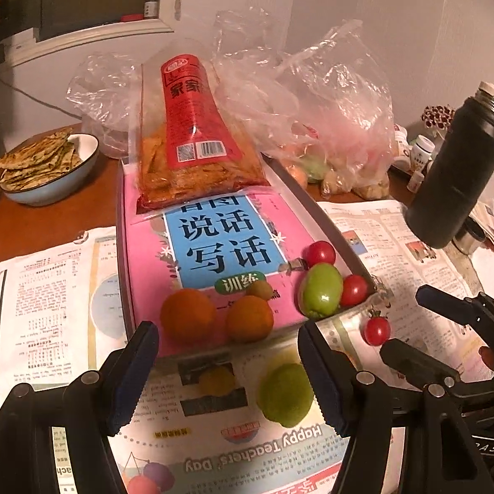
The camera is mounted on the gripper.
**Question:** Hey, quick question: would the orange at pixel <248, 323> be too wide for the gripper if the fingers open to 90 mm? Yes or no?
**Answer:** no

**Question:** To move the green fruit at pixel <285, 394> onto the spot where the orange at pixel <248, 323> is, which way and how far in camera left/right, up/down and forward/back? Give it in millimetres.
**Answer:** left by 25 / up by 46 / forward by 32

